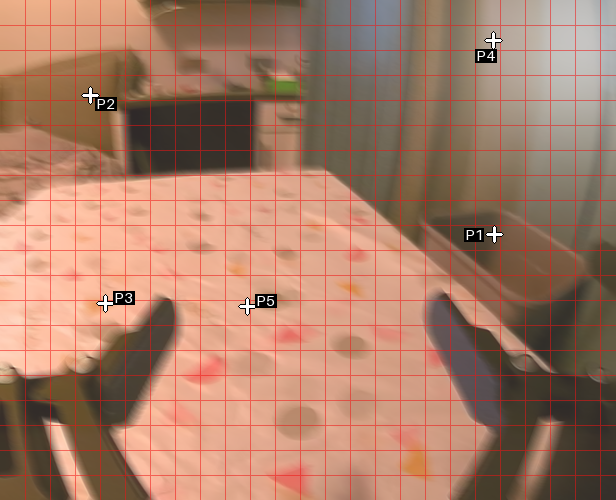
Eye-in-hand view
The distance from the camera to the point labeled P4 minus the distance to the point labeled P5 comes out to 3 inches.
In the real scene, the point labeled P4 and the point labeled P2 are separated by 74 inches, point to point.
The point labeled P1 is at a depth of 21 inches.
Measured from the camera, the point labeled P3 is 12 inches away.
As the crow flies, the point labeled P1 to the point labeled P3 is 25 inches.
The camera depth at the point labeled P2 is 51 inches.
